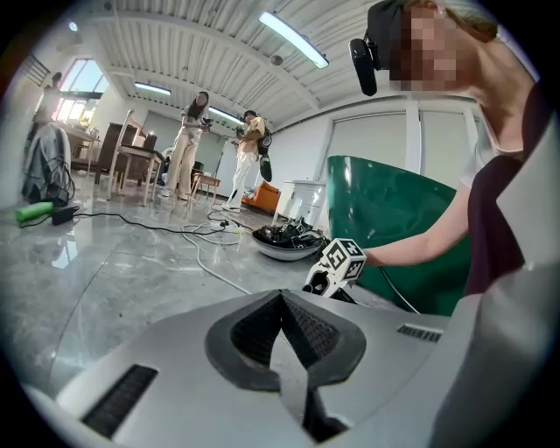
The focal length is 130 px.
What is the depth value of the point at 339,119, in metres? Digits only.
2.382
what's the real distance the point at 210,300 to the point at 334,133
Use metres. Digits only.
3.462
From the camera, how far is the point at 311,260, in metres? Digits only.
0.777
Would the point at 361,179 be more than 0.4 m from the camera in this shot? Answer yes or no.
Yes
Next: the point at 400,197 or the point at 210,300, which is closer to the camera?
point at 210,300
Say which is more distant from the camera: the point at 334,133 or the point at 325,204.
point at 334,133
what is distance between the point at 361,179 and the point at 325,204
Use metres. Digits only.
1.348
